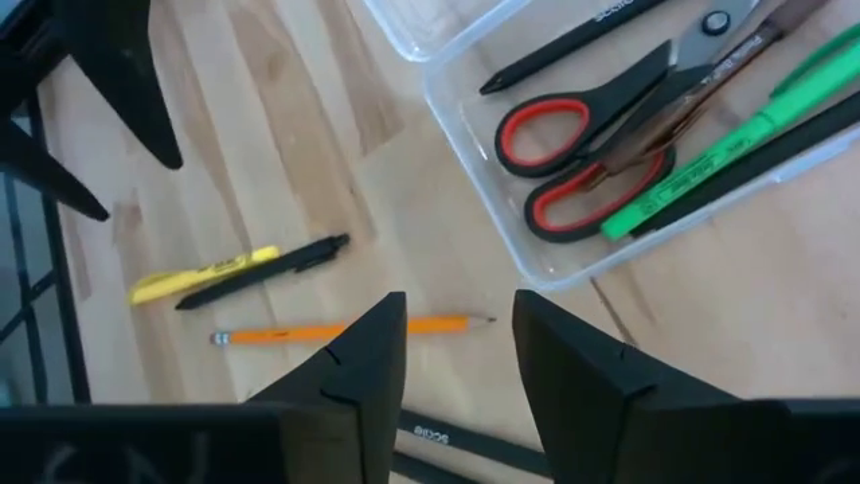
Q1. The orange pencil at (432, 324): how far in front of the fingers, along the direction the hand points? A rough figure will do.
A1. That'd be 10 centimeters.

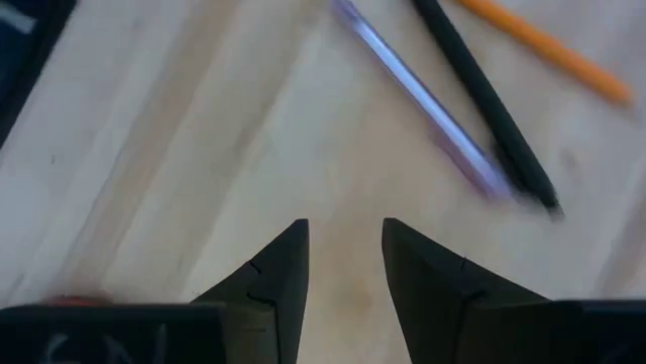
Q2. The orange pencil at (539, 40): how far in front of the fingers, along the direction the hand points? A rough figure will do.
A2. That'd be 8 centimeters.

